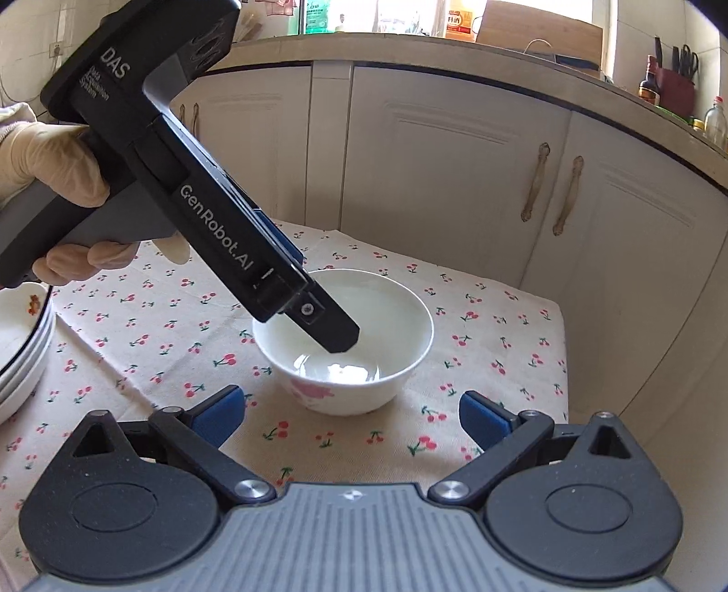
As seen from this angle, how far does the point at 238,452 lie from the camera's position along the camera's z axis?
0.582 feet

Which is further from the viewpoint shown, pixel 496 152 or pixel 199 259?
pixel 496 152

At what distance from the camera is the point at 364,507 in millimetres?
52

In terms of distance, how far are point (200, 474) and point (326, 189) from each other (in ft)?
2.145

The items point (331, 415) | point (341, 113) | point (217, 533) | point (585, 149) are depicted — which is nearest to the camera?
point (217, 533)

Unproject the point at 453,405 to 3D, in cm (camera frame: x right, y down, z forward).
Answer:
(6.7, 6.2, 21.3)

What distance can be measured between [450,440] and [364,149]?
536 millimetres

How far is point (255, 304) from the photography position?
105mm

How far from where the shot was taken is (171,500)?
0.048 metres

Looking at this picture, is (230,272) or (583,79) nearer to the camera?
(230,272)

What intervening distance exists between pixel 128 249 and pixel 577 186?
0.572 metres

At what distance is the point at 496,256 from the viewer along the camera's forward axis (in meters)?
0.568

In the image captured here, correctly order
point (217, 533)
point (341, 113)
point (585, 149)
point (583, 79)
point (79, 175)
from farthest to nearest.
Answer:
1. point (341, 113)
2. point (585, 149)
3. point (583, 79)
4. point (79, 175)
5. point (217, 533)

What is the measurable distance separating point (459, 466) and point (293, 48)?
647 millimetres

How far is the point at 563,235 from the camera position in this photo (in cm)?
48.3

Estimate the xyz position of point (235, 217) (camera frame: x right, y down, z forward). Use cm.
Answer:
(-3.6, -2.9, 9.7)

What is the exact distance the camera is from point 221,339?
0.829 ft

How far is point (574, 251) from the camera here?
1.596ft

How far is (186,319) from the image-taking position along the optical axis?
10.56 inches

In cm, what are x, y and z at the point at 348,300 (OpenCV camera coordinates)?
(-0.3, -0.9, 24.4)

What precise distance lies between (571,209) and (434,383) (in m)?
0.433

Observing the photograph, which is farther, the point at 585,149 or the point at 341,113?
the point at 341,113

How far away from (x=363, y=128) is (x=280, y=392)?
1.675 ft
